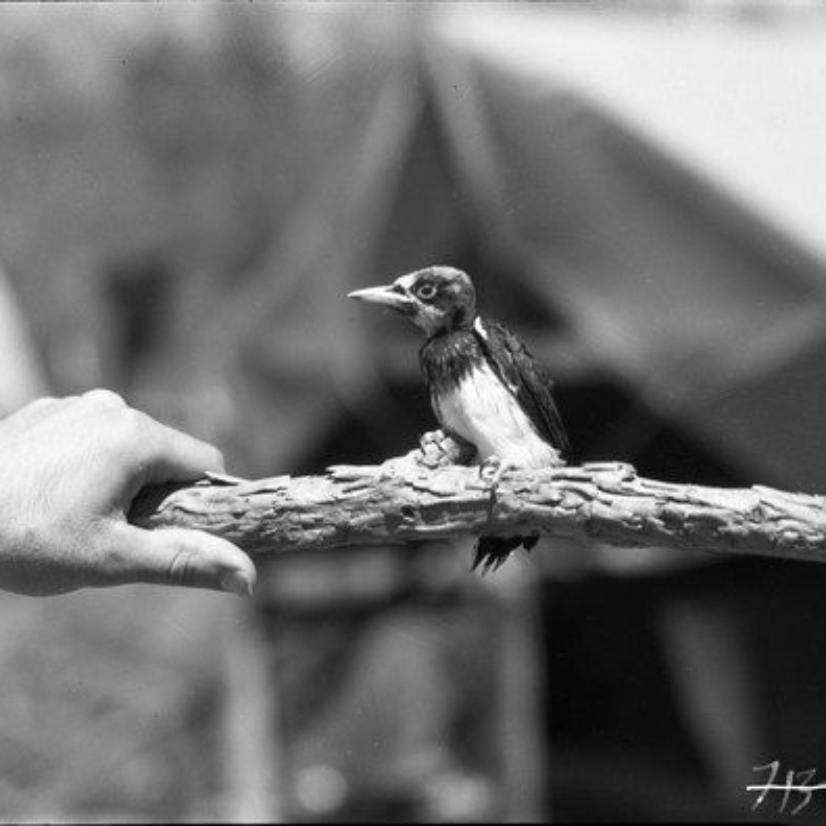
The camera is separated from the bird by 105 centimeters.
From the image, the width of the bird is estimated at 5 centimeters.
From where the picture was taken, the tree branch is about 100 centimeters away.
